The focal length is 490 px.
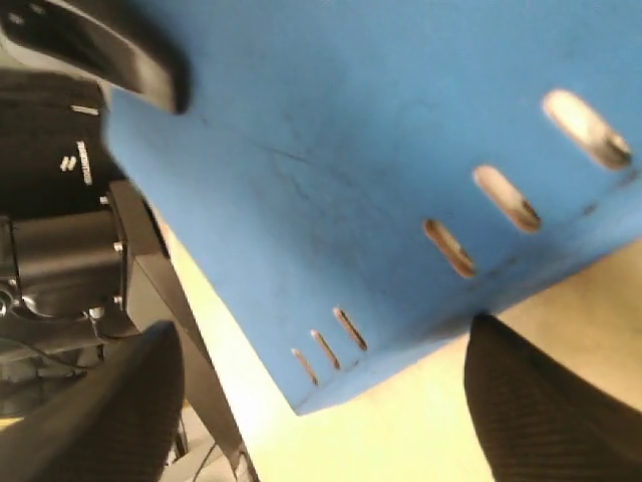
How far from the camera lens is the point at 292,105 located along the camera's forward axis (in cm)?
13.6

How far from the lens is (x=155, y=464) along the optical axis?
0.303ft

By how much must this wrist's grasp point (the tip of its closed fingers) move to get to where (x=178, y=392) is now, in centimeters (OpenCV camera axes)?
(-3.1, 0.2, -1.6)

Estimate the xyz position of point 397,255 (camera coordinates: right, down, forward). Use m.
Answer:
(0.019, 0.008, 0.120)

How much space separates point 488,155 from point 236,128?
86 millimetres

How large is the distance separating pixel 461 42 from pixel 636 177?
1.56 inches

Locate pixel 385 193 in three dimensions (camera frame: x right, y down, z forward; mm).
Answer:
(16, -7, 119)

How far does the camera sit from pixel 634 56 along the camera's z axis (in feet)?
0.252

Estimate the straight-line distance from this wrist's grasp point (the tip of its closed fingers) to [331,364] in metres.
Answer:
0.032

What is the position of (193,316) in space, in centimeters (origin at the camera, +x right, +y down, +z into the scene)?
(-10.8, 8.1, 42.4)

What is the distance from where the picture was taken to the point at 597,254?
0.333 feet

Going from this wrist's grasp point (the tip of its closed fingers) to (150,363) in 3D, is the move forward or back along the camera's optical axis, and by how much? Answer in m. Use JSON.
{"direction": "back", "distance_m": 0.024}

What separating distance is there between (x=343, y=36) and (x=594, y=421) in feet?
0.304

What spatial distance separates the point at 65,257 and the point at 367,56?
15.97 inches

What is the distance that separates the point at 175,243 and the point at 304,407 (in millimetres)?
274

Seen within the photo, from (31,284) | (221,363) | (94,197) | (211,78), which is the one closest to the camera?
(211,78)

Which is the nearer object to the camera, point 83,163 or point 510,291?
point 510,291

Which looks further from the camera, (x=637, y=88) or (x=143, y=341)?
(x=143, y=341)

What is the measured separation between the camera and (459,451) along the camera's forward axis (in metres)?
0.151

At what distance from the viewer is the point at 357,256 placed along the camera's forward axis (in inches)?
5.13

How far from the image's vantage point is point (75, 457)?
67 millimetres

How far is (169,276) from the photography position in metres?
0.426

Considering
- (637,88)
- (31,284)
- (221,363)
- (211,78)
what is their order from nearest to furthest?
(637,88), (211,78), (221,363), (31,284)

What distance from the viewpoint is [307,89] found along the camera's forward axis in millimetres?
130

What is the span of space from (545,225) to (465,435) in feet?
0.157

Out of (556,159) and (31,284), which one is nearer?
(556,159)

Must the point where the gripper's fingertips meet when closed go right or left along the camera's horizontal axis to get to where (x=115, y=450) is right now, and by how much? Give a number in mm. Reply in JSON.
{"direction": "left", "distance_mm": 33}
